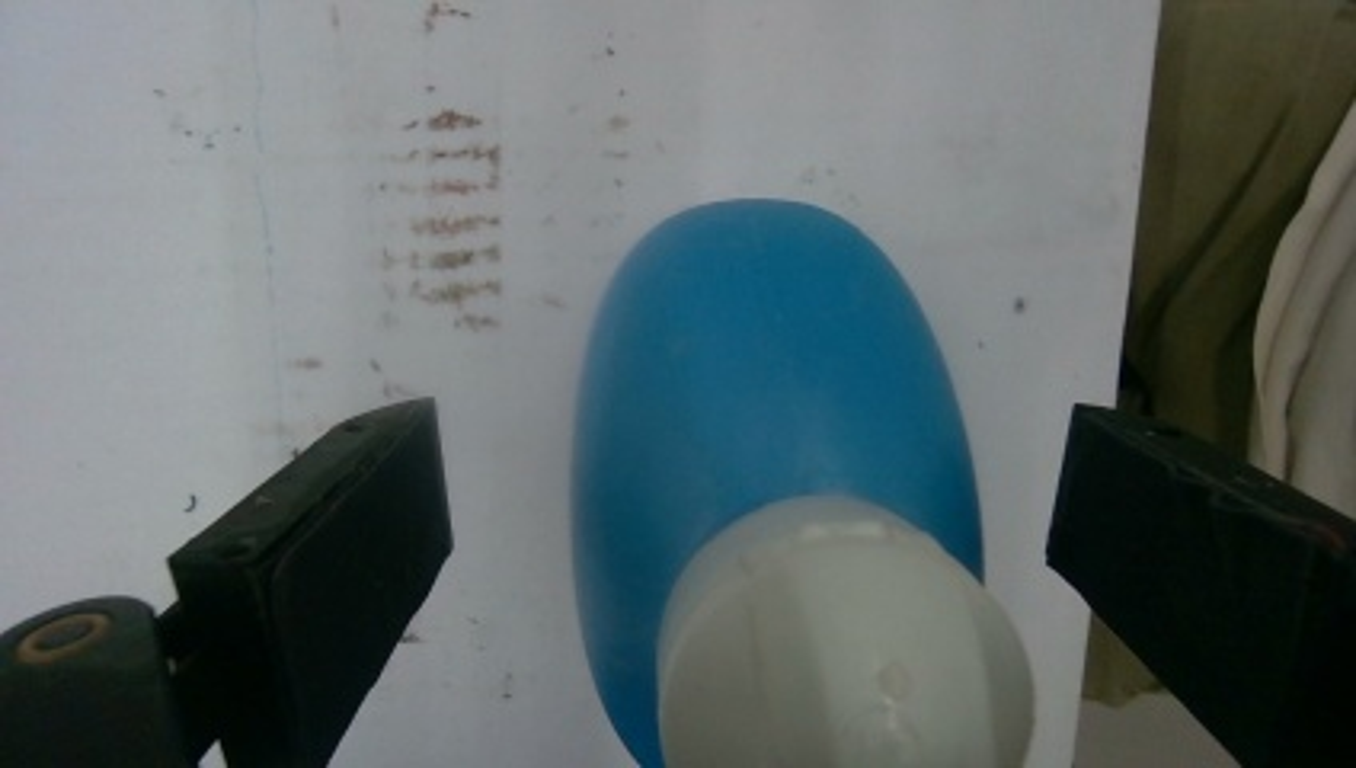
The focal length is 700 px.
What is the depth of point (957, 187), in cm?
23.9
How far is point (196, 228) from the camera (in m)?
0.227
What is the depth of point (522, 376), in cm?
23.9
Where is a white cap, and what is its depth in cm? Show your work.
Position in the image: (845, 660)
Endpoints: (663, 632), (1012, 632)
Size in the image = 1012 − 663 = 349 px
True size ≈ 2.9 cm
Depth = focal length × true size ÷ size in the image = 700 × 2.9 ÷ 349 = 5.8 cm
